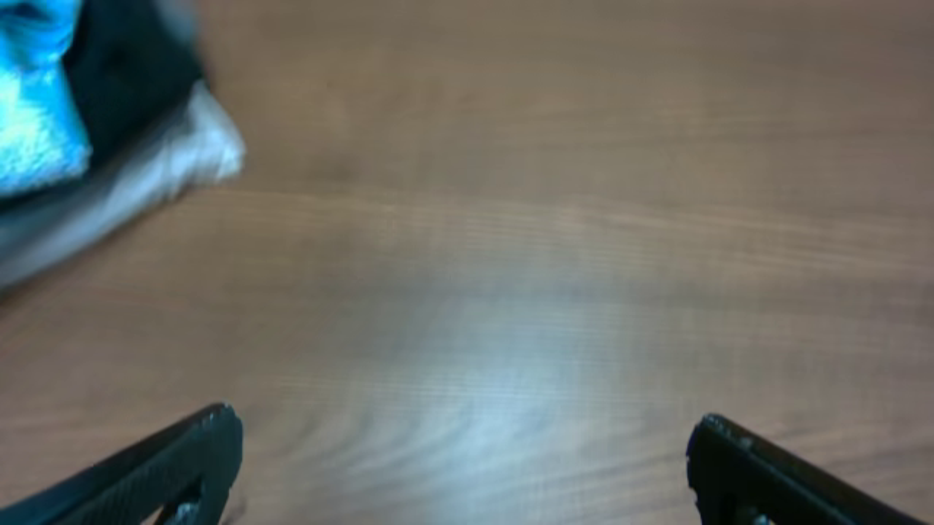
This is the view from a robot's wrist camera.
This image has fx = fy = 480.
The blue garment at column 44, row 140 is positioned to the gripper's left.
Along the gripper's pointing direction, the blue garment lies ahead of the fingertips by 168 mm.
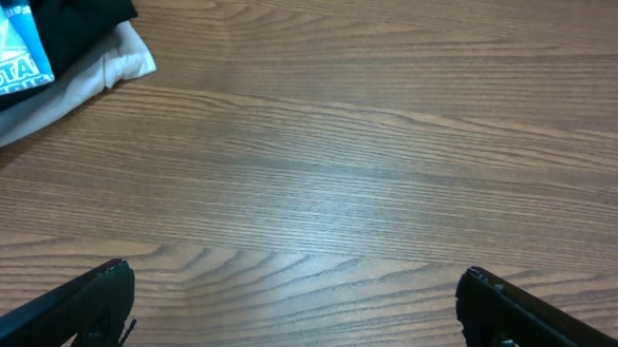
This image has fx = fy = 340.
The black cloth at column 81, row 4 is positioned to the gripper's left.
Along the gripper's pointing direction, the blue garment at column 4, row 66 lies ahead of the fingertips by 164 mm.
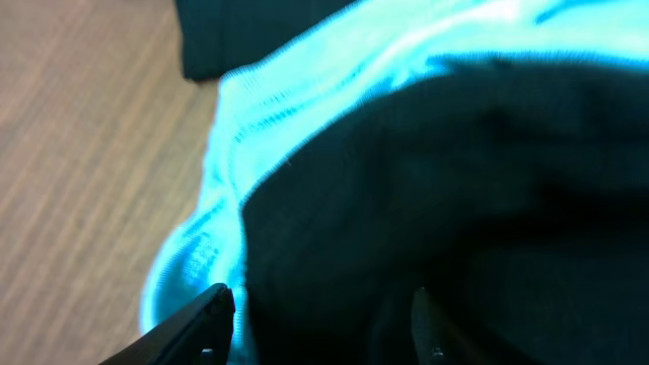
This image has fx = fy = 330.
The black cloth at column 464, row 192 is positioned to the gripper's right.
Along the gripper's pointing direction, the black cloth at column 464, row 192 lies ahead of the fingertips by 26 mm.
